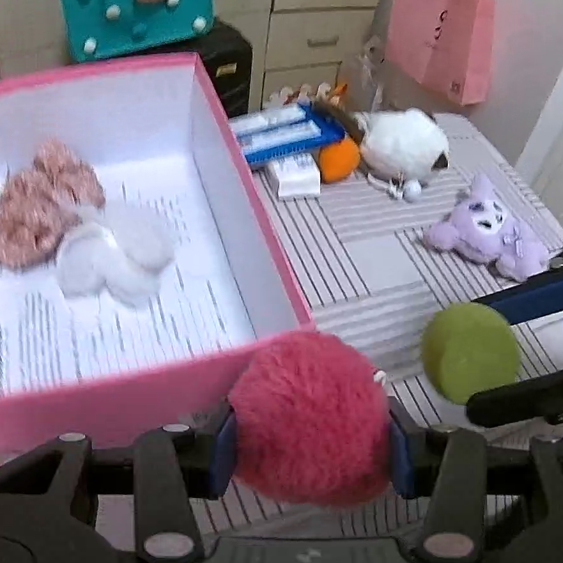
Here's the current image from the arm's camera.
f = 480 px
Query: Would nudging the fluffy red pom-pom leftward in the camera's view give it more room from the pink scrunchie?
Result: no
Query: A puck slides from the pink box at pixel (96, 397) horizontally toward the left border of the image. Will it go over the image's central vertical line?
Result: no
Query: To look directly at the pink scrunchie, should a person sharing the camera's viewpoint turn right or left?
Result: left
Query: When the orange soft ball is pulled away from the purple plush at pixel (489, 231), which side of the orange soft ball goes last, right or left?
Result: right
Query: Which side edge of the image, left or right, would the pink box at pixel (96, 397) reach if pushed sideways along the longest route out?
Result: right
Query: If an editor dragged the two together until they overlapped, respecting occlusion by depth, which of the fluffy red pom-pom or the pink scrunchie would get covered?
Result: the pink scrunchie
